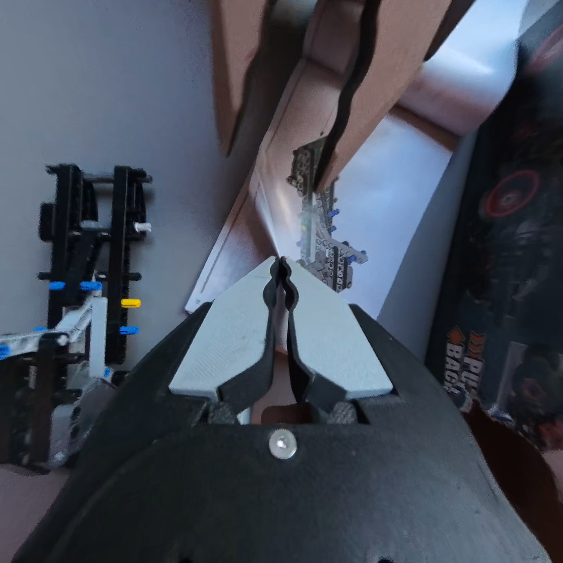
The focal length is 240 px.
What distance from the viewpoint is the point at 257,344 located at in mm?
78

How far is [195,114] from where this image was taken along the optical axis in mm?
164

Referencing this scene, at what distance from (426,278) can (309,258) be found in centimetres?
9.0

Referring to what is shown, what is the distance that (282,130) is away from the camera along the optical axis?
16.6 cm

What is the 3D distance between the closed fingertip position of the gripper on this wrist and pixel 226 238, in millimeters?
44

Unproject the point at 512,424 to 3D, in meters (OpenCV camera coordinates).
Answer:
(0.107, 0.066, 0.110)

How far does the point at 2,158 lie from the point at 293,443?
0.803ft

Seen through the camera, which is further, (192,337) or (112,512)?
(192,337)

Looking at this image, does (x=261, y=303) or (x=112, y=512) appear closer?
(x=112, y=512)

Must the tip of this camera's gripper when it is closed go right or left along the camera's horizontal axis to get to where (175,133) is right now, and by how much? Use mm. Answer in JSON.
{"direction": "left", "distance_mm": 73}

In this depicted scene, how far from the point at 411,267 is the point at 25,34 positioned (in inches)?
12.08

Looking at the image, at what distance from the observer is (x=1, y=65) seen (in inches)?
6.11

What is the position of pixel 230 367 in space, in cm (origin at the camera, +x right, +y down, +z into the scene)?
(-1.5, 2.5, 7.0)

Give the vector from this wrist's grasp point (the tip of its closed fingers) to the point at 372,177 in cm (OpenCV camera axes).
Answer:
(6.6, -6.1, 1.8)

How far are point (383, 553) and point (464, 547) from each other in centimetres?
1.3

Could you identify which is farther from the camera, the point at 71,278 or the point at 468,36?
the point at 468,36

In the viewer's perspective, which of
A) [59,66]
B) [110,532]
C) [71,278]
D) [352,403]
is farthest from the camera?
[59,66]

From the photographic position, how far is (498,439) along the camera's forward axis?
0.12 meters

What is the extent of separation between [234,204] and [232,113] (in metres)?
0.07

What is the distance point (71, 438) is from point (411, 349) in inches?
8.03

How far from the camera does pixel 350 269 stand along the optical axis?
0.17m

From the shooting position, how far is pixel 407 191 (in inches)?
6.77

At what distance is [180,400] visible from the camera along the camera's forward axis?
6.2 cm

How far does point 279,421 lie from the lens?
170mm

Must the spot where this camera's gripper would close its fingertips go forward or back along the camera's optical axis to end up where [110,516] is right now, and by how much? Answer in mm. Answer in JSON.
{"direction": "back", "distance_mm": 112}

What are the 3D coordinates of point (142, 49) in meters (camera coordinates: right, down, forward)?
(-0.095, -0.158, 0.161)

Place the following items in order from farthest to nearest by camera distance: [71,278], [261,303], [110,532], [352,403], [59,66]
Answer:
[59,66] → [71,278] → [261,303] → [352,403] → [110,532]
